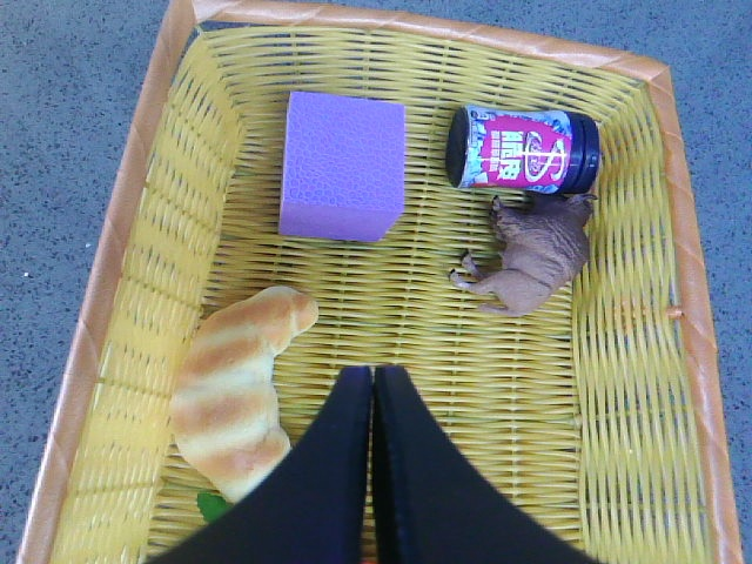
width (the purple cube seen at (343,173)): 60 millimetres.
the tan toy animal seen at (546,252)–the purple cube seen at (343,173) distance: 123 millimetres.
